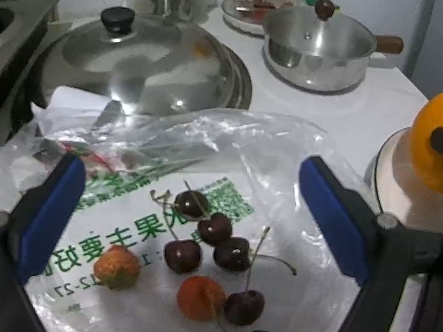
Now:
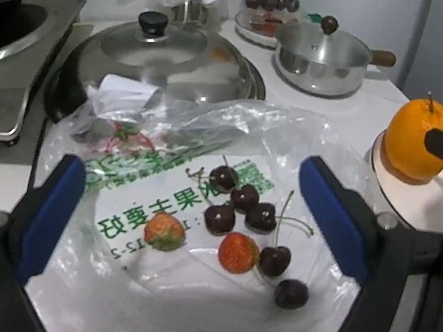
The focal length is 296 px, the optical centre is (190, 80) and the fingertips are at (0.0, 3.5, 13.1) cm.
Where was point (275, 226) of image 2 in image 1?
[247, 266]
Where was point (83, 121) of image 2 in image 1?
[30, 143]
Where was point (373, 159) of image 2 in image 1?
[376, 174]
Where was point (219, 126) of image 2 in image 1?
[184, 143]
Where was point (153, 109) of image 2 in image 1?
[106, 127]
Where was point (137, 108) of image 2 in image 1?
[88, 126]
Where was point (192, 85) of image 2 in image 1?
[168, 87]
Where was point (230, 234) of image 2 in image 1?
[192, 275]
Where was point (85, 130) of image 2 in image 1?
[38, 150]
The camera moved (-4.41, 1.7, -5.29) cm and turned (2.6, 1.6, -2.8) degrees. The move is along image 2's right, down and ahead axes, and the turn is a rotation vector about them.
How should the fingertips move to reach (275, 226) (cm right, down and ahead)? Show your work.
Match in image 1: (247, 266)
Lens distortion: too large to triangulate
Depth by eye ≈ 23.0 cm
Right of the camera ≈ 7.5 cm
Down from the camera ≈ 12.9 cm
From the fingertips = (right, down, depth) - fingertips = (7.5, 12.9, 23.0) - (0.0, 3.5, 13.1) = (7.5, 9.4, 9.9) cm
Is that point where the fingertips would close? no
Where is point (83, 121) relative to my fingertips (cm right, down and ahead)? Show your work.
Match in image 1: (30, 143)
Lens distortion: too large to triangulate
Depth by eye ≈ 26.9 cm
Right of the camera ≈ -10.3 cm
Down from the camera ≈ 4.0 cm
From the fingertips = (right, down, depth) - fingertips = (-10.3, 4.0, 26.9) - (0.0, 3.5, 13.1) = (-10.3, 0.5, 13.8) cm
Is that point where the fingertips would close? no
